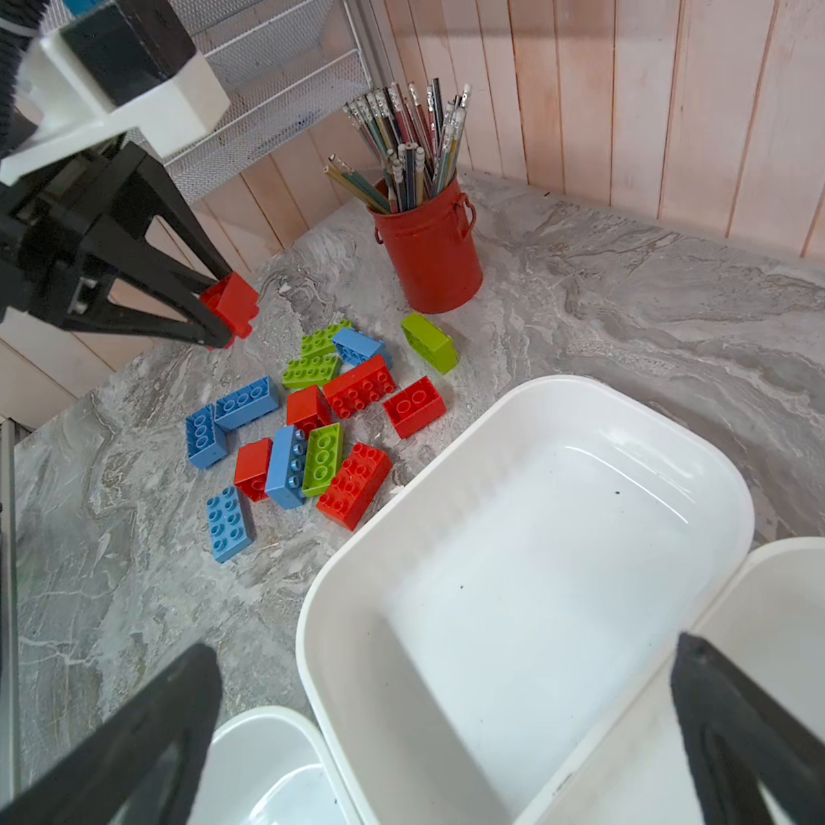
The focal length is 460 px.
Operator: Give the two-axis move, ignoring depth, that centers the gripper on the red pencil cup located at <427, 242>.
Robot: 0.3 in to the left, then 0.6 in up
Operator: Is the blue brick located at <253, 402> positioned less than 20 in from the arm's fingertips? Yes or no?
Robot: yes
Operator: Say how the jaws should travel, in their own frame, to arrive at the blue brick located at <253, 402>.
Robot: 7.5 in to the left, then 5.1 in down, then 14.6 in forward
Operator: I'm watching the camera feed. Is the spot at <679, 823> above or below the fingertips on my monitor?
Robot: below
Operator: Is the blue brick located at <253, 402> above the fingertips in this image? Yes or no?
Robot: yes
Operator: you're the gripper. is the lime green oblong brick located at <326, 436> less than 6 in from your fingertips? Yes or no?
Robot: no
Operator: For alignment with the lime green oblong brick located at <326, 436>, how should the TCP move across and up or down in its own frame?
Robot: 4.0 in to the left, then 5.2 in down
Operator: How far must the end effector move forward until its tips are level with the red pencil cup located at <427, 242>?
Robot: 15.9 in
